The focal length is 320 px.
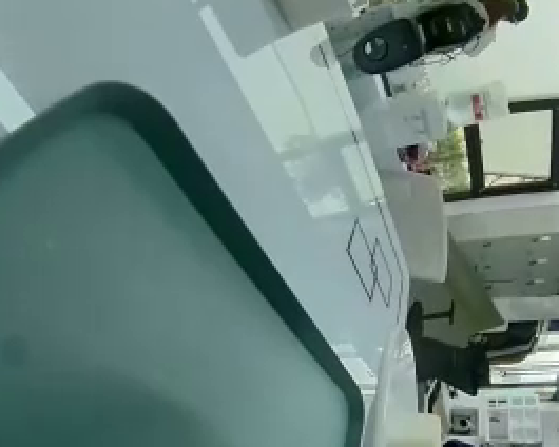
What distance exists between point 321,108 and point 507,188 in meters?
3.399

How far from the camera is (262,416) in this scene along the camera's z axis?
192 millimetres

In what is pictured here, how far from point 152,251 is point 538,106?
336.8 cm

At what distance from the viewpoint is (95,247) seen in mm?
139

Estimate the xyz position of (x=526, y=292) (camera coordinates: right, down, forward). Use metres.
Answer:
(2.587, 0.583, 2.682)

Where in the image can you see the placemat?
[49, 365]

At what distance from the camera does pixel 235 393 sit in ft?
0.589

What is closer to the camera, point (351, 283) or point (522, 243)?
point (351, 283)

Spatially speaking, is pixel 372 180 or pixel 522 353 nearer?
pixel 372 180

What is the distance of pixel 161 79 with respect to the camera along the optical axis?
0.642ft

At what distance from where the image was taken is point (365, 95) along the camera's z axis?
264.9 centimetres

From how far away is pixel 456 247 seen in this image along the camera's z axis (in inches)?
102.40

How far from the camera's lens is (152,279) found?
0.521ft

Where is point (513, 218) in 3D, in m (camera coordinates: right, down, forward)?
(2.177, -0.182, 2.576)

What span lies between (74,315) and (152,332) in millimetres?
39

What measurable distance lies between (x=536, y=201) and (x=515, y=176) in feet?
1.150

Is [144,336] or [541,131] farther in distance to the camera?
[541,131]

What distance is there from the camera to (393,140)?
2.449 m
